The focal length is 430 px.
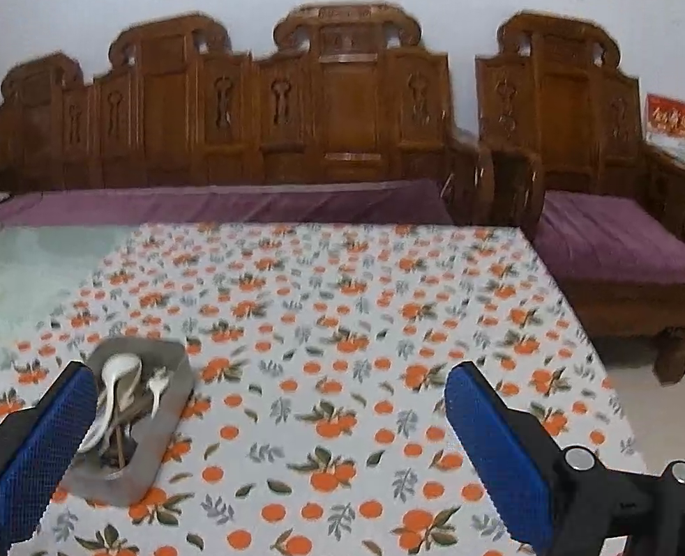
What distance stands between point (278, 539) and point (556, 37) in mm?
1650

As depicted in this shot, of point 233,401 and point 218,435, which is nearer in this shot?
point 218,435

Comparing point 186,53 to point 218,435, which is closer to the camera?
point 218,435

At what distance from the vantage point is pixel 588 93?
129.6 centimetres

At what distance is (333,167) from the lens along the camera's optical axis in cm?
146.2

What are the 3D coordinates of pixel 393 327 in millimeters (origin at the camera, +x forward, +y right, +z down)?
(596, 72, 68)

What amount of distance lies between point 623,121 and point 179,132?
1.713 metres

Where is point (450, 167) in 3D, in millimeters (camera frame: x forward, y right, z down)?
(1405, 376, -368)

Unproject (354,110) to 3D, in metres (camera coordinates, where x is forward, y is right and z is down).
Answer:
(1.411, 0.055, -0.575)

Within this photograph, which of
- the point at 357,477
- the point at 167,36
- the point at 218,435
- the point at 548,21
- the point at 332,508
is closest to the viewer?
the point at 332,508

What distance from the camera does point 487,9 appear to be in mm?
1258

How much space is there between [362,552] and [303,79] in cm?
143.3

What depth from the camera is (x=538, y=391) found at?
1.556ft

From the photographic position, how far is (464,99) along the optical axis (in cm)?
142.4

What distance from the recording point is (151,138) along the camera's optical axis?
4.878 ft

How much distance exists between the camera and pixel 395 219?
123.2cm

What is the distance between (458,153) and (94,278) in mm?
984

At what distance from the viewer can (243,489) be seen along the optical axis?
1.210 ft

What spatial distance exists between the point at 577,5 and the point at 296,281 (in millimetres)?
1491

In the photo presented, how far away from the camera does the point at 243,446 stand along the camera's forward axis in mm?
415

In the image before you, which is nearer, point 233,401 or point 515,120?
point 233,401

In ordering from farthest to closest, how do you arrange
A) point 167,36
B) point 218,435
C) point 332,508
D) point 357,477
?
point 167,36, point 218,435, point 357,477, point 332,508

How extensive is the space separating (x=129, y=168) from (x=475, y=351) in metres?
1.510
